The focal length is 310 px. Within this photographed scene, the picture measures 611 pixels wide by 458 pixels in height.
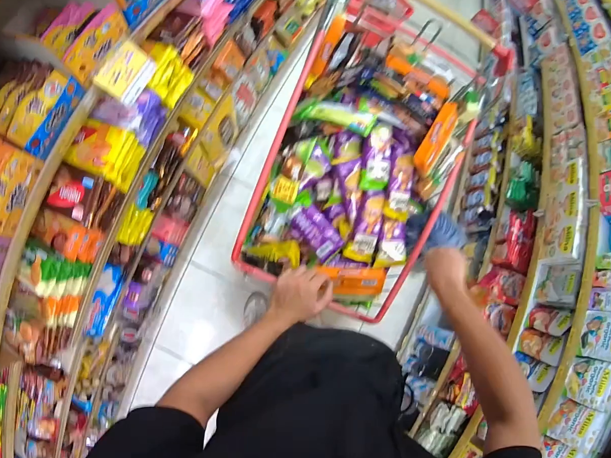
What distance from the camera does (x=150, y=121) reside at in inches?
19.04

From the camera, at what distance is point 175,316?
116.0cm

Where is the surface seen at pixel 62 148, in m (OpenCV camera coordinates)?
(-0.320, -0.112, 0.313)

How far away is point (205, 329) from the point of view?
119.5 centimetres

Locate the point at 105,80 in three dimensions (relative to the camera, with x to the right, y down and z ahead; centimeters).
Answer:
(-26.8, -20.8, 32.6)

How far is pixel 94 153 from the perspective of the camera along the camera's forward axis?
0.420 meters

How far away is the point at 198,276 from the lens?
47.49 inches

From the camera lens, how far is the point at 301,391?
374 mm

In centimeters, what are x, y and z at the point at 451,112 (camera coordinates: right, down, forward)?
(28.7, -22.7, 53.2)

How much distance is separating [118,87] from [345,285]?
521mm

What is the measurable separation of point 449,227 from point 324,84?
39.8 centimetres

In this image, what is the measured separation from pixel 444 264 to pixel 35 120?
0.626 m

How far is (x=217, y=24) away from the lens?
51.7cm

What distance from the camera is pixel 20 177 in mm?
255

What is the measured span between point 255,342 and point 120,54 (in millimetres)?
479

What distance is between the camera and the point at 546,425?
18.97 inches
